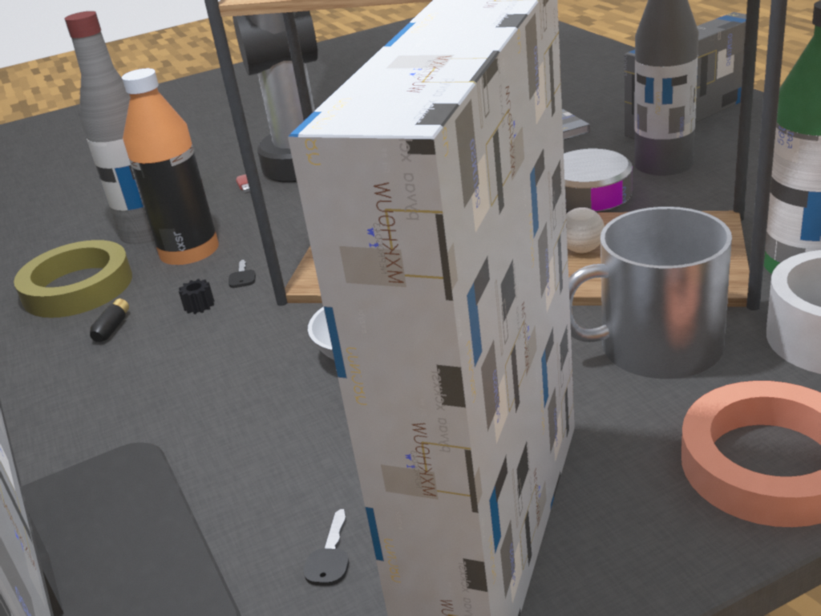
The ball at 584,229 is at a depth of 80cm.
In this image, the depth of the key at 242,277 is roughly 88cm.
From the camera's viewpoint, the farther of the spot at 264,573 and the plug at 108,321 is the plug at 108,321.
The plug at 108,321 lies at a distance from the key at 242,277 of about 13cm.
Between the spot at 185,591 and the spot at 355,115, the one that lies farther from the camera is the spot at 185,591.
